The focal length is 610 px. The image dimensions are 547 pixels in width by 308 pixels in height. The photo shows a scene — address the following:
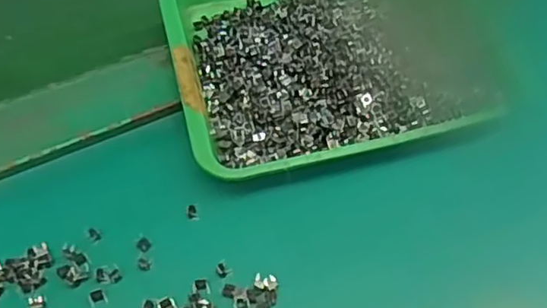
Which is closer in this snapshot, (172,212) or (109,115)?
(172,212)

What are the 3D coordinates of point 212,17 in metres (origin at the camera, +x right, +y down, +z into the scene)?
(-0.041, -0.093, 0.426)

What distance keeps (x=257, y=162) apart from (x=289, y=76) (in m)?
0.063

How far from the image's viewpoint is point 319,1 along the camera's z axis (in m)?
0.424

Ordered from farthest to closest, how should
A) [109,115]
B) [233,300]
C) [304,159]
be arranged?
[109,115], [304,159], [233,300]

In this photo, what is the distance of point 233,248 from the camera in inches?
13.04

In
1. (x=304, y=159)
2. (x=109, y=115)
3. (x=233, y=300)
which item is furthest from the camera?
(x=109, y=115)

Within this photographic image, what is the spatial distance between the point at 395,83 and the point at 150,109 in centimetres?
15.4

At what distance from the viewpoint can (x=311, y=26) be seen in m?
0.403

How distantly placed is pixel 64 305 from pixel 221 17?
21.3 cm

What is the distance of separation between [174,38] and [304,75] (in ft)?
0.281

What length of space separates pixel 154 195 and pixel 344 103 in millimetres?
124

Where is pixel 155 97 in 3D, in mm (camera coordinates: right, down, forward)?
(-74, -35, 395)

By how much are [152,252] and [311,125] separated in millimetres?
117

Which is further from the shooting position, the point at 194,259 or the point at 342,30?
the point at 342,30

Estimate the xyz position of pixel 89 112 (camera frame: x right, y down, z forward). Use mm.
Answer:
(-115, -26, 397)

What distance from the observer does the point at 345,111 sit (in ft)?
1.194

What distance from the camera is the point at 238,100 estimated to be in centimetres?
38.2

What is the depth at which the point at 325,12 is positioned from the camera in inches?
16.27

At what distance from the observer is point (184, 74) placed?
0.378 m

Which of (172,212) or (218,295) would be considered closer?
(218,295)

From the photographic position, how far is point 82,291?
0.322 m

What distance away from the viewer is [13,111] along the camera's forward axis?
408 millimetres
